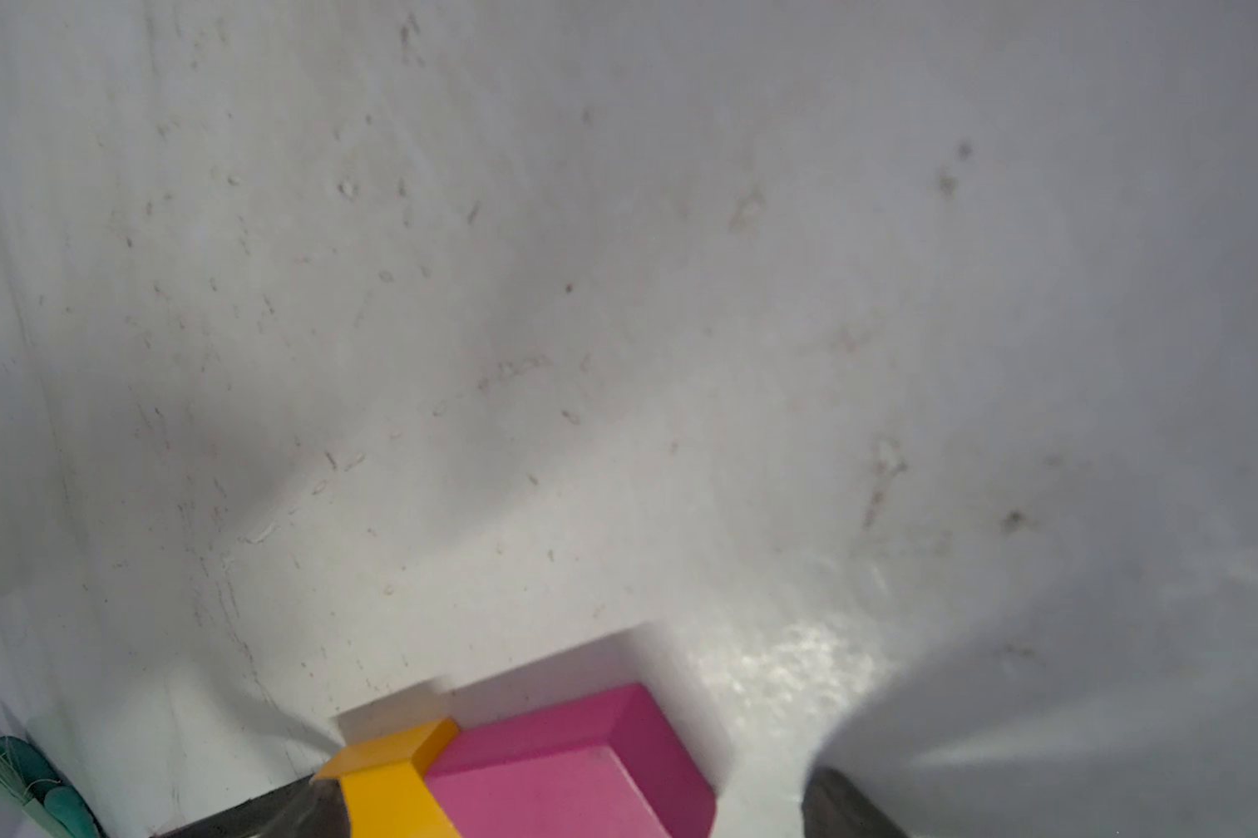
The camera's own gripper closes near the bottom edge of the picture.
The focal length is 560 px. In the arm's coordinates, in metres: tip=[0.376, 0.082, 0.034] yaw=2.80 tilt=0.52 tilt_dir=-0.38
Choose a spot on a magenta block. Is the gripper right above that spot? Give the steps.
Magenta block: at (572, 791)
Spot straight below the gripper: (592, 776)
Offset right in the image ≈ -0.003 m
Offset up in the image ≈ -0.006 m
Image right, in the arm's axes = (cos(yaw), sin(yaw)) = (cos(2.80), sin(2.80)) = (-0.942, 0.335)
Image up, in the arm's axes = (-sin(yaw), cos(yaw)) = (-0.335, -0.942)
Move = offset right · image right + offset up · image up = -0.003 · (-0.942, 0.335) + (-0.006) · (-0.335, -0.942) = (0.005, 0.005) m
Target = tip + move = (0.376, 0.082) + (0.005, 0.005) = (0.381, 0.087) m
Distance to move = √(0.005² + 0.005²) = 0.007 m
Lined up (within 0.02 m)? 0.007 < 0.02, so yes
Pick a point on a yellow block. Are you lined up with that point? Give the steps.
Yellow block: at (400, 822)
Spot straight below the gripper: (592, 776)
Offset right in the image ≈ -0.053 m
Offset up in the image ≈ -0.046 m
Image right, in the arm's axes = (cos(yaw), sin(yaw)) = (cos(2.80), sin(2.80)) = (-0.942, 0.335)
Image up, in the arm's axes = (-sin(yaw), cos(yaw)) = (-0.335, -0.942)
Move = offset right · image right + offset up · image up = -0.053 · (-0.942, 0.335) + (-0.046) · (-0.335, -0.942) = (0.065, 0.026) m
Target = tip + move = (0.376, 0.082) + (0.065, 0.026) = (0.441, 0.108) m
Distance to move = √(0.065² + 0.026²) = 0.070 m
Lined up (within 0.02 m)? 0.070 ≥ 0.02, so no
